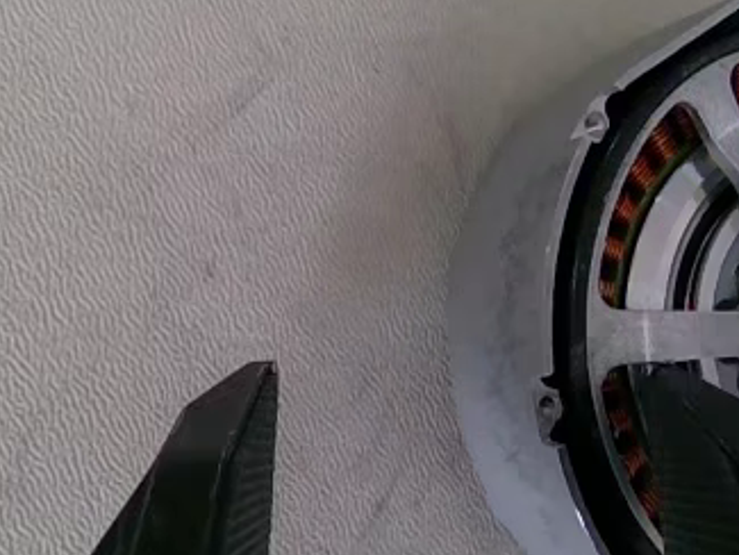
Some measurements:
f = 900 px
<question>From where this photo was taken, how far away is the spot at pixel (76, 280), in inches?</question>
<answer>Approximately 4.7 in.</answer>
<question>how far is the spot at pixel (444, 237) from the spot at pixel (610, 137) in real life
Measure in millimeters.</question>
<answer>Approximately 30 mm.</answer>
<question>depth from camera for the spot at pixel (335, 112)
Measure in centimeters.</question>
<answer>Approximately 13.0 cm.</answer>
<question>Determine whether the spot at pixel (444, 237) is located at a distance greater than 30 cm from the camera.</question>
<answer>No.</answer>
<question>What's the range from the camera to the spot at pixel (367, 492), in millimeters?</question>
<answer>Approximately 129 mm.</answer>
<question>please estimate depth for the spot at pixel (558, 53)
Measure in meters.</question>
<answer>Approximately 0.144 m.</answer>
